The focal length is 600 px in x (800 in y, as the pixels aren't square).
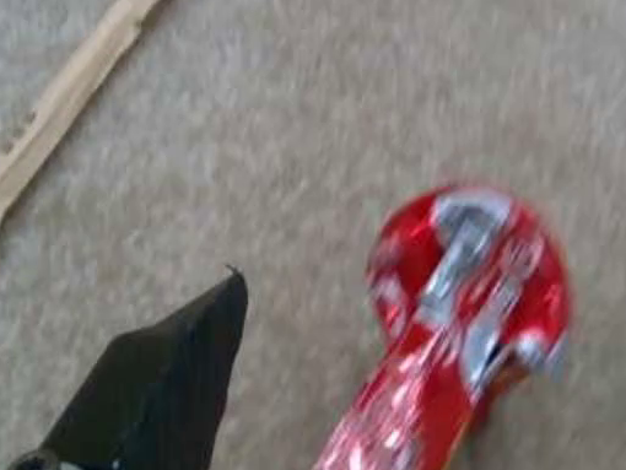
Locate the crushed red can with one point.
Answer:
(442, 400)

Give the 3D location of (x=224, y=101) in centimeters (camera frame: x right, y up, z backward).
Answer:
(-4.4, 5.1, -32.6)

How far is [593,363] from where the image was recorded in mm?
221

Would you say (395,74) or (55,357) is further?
(395,74)

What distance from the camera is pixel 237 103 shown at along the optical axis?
324 mm

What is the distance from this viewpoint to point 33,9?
15.15 inches

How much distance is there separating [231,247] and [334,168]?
0.06m

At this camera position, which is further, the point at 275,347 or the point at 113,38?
the point at 113,38

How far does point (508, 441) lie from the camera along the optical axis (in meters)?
0.21

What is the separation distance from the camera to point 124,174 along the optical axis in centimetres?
30.0

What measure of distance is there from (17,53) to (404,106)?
214mm

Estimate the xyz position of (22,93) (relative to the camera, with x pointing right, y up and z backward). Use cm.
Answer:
(-14.8, 5.3, -33.8)

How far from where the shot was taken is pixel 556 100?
1.022 ft

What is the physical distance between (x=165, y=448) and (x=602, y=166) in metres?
0.25

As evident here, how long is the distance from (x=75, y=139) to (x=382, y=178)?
5.98 inches

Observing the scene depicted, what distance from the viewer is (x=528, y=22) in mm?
352

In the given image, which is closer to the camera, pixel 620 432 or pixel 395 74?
pixel 620 432

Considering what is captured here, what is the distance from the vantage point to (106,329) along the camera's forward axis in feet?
0.82
